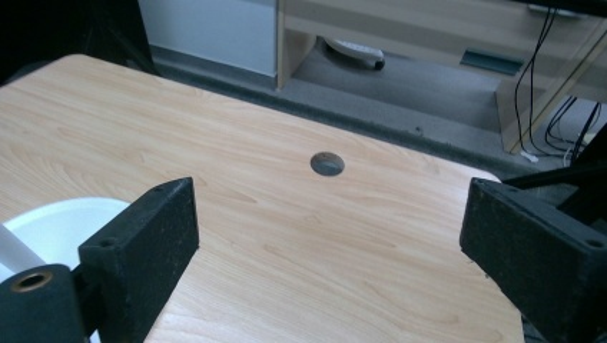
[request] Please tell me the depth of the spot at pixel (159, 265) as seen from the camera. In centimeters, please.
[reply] 7.4 centimeters
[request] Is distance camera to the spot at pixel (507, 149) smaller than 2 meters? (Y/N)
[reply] Y
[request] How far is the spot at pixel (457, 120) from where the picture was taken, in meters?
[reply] 1.518 meters
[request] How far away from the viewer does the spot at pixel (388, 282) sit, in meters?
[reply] 0.332 meters
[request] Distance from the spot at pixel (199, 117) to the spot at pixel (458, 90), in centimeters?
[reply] 163.3 centimeters
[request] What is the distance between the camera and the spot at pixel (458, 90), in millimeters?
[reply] 1713 millimeters
